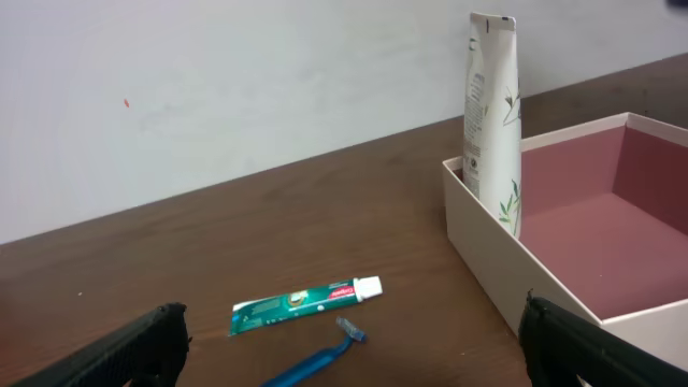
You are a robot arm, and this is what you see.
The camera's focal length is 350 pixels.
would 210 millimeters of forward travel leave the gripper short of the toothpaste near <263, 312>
no
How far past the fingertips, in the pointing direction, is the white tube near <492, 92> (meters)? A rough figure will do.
0.17 meters in the pointing direction.
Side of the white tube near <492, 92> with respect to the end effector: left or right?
For the white tube near <492, 92>, it's right.
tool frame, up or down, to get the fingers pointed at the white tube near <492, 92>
Go up.
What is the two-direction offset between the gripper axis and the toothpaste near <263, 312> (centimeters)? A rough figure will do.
Go 8 centimeters left and 17 centimeters down.
